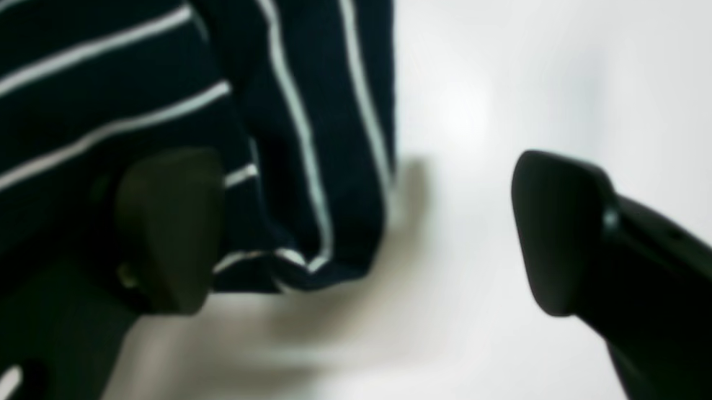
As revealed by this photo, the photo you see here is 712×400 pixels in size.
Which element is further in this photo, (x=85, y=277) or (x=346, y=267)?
(x=346, y=267)

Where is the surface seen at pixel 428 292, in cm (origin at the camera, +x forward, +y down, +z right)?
(16.1, 3.8, 3.0)

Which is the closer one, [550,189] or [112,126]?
[550,189]

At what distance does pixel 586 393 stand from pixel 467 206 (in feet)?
0.346

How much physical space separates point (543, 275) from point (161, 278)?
7.5 cm

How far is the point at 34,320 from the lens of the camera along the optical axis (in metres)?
0.055

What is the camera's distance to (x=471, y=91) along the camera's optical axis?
0.486ft

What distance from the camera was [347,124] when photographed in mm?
141

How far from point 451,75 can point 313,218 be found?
7.4 centimetres

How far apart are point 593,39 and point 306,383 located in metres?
0.177

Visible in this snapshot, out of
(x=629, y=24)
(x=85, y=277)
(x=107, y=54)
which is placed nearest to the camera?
(x=85, y=277)

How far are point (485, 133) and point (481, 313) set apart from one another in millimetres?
75

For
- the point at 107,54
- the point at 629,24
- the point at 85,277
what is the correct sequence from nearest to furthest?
1. the point at 85,277
2. the point at 107,54
3. the point at 629,24

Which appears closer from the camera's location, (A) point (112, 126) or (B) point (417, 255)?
(A) point (112, 126)

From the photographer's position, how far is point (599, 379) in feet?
0.573

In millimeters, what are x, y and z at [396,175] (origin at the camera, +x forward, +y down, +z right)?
(151, -9, 16)

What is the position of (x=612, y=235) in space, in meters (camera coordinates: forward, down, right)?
(0.064, 0.006, 0.042)

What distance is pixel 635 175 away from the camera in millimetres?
159

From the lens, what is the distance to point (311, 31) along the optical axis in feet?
0.439

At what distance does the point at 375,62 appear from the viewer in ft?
0.463

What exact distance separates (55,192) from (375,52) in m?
0.108

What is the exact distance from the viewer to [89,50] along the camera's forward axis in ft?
0.344

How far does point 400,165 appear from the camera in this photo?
150mm
